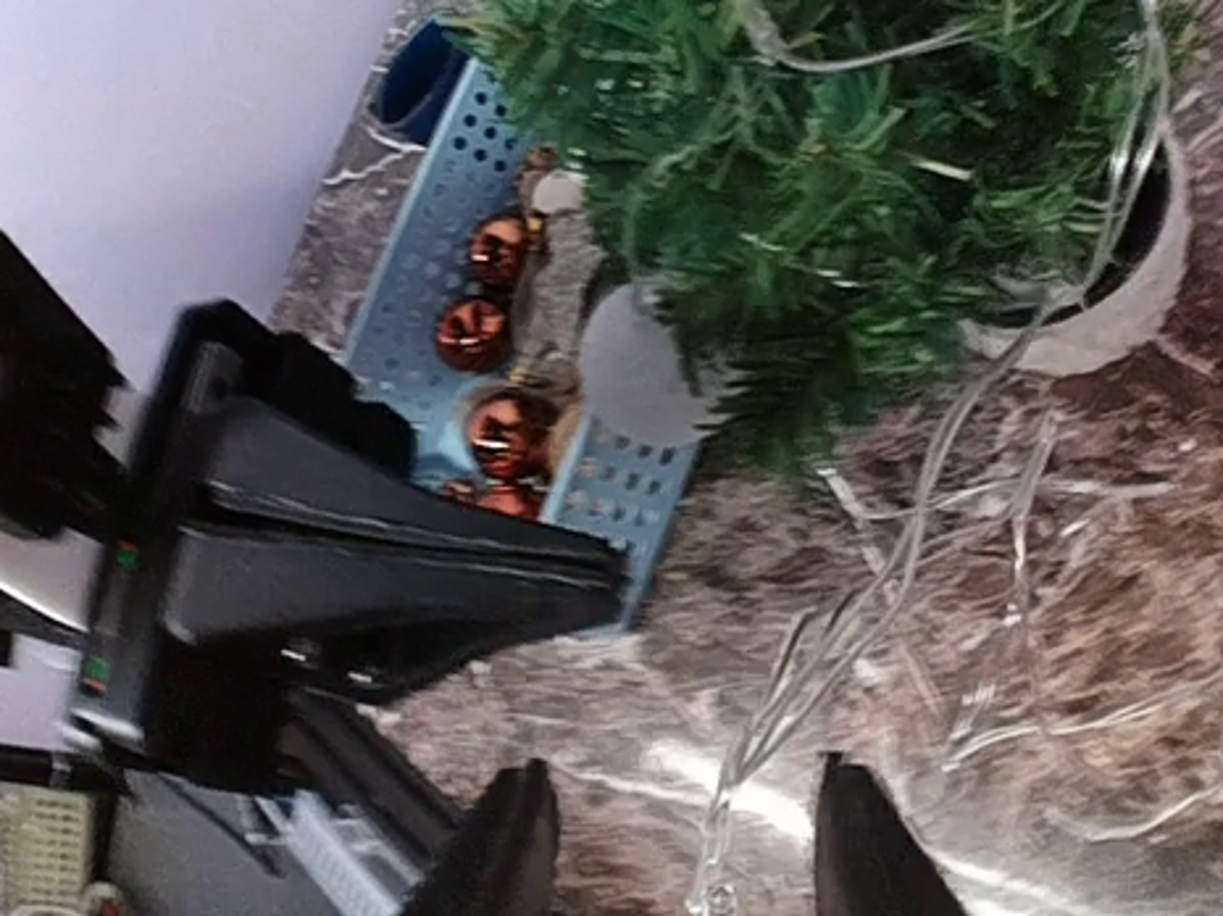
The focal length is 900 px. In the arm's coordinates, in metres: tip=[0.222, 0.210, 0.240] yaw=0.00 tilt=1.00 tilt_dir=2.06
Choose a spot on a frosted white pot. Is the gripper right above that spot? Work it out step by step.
Frosted white pot: at (1105, 332)
Where the gripper would land: (1098, 714)
Error right in the picture ≈ 0.025 m
Error up in the picture ≈ 0.122 m
Picture right, in the arm's axes = (cos(yaw), sin(yaw)) = (cos(0.00), sin(0.00)) = (1.000, 0.000)
Picture up, in the arm's axes = (-sin(yaw), cos(yaw)) = (0.000, 1.000)
Move = error right · picture right + error up · picture up = 0.025 · (1.000, 0.000) + 0.122 · (0.000, 1.000) = (0.025, 0.122) m
New position = tip + move = (0.222, 0.210) + (0.025, 0.122) = (0.247, 0.332) m
Length of the move = √(0.025² + 0.122²) = 0.125 m
Lined up (within 0.02 m)? 0.125 ≥ 0.02, so no
